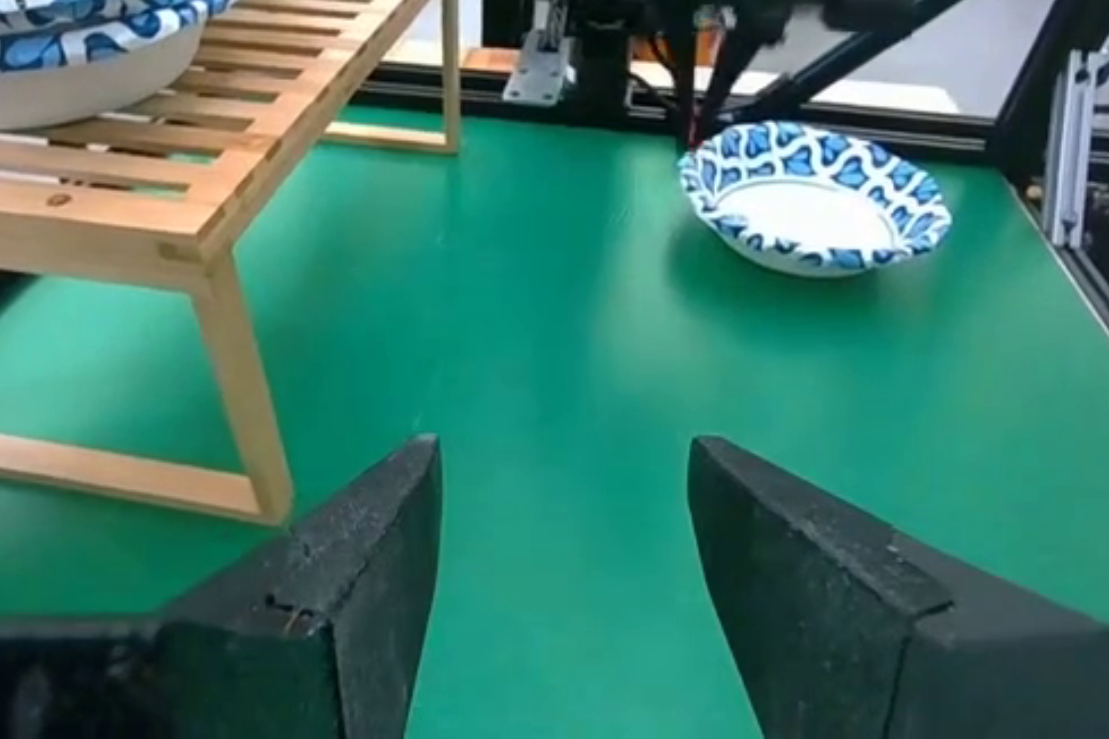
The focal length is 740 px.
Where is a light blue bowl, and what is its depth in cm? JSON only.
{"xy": [815, 202], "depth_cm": 57.0}
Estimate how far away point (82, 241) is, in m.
0.248
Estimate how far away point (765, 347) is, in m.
0.453
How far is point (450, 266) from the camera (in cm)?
51.0
